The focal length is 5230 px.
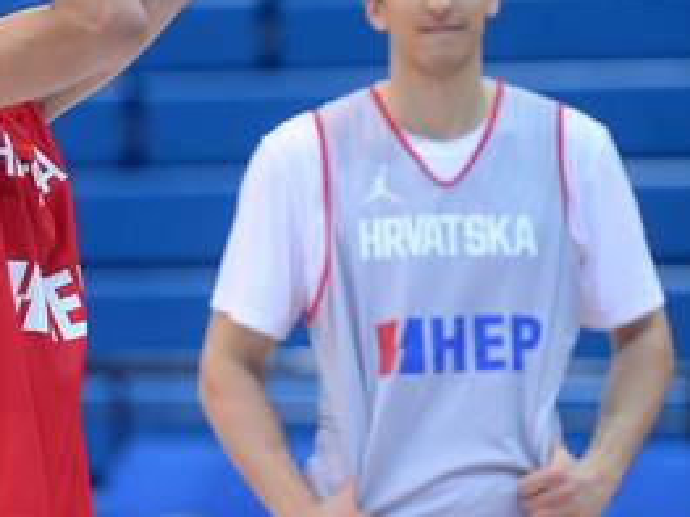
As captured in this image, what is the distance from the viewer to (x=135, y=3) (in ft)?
24.0

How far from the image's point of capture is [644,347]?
924 centimetres

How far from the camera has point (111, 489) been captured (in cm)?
1765

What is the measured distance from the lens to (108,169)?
20963 mm

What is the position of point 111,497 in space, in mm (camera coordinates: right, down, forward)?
(-777, 794, 17414)

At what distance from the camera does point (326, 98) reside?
19761 millimetres

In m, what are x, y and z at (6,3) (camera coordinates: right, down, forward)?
(-1.38, -1.04, 21.37)

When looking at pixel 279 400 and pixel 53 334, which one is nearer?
pixel 53 334

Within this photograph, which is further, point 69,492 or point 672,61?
point 672,61

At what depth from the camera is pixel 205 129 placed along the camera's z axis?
67.2 feet

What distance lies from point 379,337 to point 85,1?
1748mm

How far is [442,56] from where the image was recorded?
9.06 m

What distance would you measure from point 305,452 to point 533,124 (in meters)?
8.38

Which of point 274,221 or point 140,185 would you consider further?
point 140,185

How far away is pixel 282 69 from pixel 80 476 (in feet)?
43.7

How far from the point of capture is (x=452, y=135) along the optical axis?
914cm

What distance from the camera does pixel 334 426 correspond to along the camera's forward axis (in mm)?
8912

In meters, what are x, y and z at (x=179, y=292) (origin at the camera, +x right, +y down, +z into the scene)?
(-0.61, 0.13, 19.42)

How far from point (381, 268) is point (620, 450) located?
20.7 inches

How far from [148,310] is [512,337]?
10.6 metres

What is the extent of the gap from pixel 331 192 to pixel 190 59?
12.4 meters
